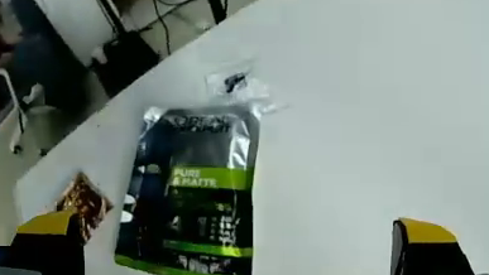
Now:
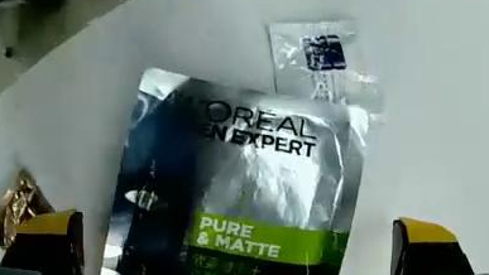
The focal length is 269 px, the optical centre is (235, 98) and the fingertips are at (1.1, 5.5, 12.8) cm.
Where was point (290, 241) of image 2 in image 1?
[221, 176]
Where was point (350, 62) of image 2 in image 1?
[249, 84]
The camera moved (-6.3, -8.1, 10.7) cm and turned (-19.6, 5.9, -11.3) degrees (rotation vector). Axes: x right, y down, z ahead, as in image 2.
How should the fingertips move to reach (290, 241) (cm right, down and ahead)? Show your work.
Same point in image 1: (221, 176)
Lens distortion: too large to triangulate
Estimated depth ~ 10.7 cm
Right of the camera ~ 2.5 cm
Down from the camera ~ 6.5 cm
Offset = (right, down, depth) - fingertips = (2.5, 6.5, 10.7) - (1.1, 5.5, 12.8) = (1.4, 1.0, -2.1) cm
Between the fingers? yes
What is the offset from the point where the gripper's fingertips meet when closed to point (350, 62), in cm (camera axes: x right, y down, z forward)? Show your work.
Same point in image 1: (249, 84)
Lens distortion: too large to triangulate
Estimated depth ~ 13.8 cm
Right of the camera ~ 6.4 cm
Down from the camera ~ -2.0 cm
Offset = (right, down, depth) - fingertips = (6.4, -2.0, 13.8) - (1.1, 5.5, 12.8) = (5.3, -7.5, 1.0) cm
Between the fingers? no
